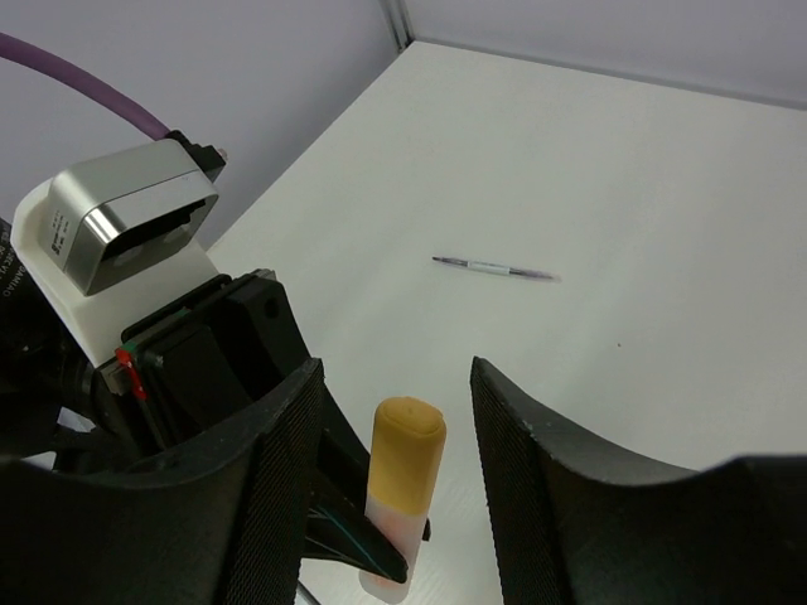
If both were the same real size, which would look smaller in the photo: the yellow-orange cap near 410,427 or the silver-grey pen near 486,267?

the silver-grey pen

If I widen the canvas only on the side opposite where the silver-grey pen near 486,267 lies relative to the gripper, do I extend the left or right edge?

left

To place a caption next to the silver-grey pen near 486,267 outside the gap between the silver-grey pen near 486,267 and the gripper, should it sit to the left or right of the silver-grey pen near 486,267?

right

